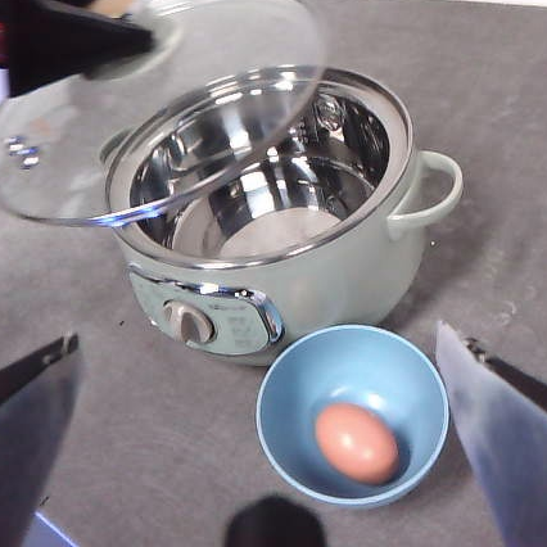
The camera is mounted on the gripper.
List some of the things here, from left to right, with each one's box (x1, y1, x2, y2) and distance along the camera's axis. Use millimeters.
- blue bowl: [256, 325, 449, 508], 406 mm
- brown egg: [315, 402, 399, 484], 367 mm

